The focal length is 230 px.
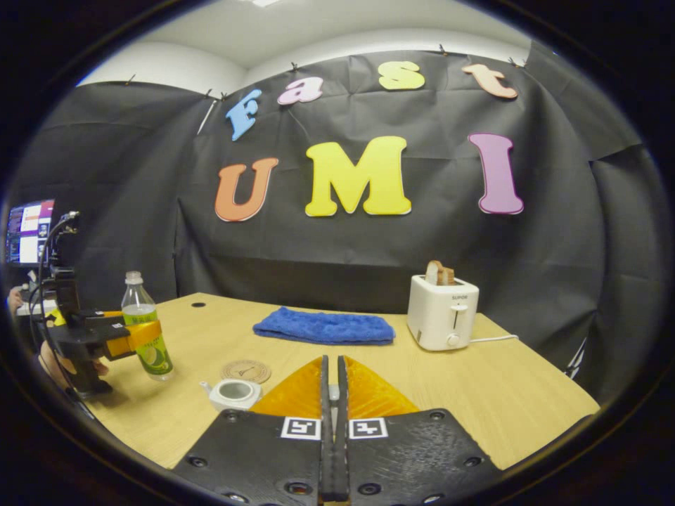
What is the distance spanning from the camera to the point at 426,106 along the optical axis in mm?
625

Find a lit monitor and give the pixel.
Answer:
[27, 230]

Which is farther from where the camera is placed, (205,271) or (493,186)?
(205,271)

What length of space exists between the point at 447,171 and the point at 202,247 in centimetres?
105.4

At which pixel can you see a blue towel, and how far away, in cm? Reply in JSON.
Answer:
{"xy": [325, 327], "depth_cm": 55.5}

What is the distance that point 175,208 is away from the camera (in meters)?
0.945

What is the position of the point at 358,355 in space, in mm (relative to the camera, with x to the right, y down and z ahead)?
(46, 248, 433)

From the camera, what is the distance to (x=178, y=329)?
474 millimetres

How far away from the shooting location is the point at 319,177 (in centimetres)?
76.0

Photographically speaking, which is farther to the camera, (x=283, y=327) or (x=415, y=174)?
(x=415, y=174)

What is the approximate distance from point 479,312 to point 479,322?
2.70 inches

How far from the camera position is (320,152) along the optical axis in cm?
76.5

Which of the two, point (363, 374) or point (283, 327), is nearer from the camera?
point (363, 374)

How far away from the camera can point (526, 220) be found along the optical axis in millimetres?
500

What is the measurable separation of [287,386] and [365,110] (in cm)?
95.0

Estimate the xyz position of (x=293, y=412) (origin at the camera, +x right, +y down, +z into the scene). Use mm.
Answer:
(-18, 76, 71)

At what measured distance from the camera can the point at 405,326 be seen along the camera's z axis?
0.590 m

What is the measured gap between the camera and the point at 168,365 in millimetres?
240

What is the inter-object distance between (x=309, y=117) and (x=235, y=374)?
1.025 m

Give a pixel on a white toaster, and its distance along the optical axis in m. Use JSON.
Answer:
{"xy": [442, 321], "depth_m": 0.406}
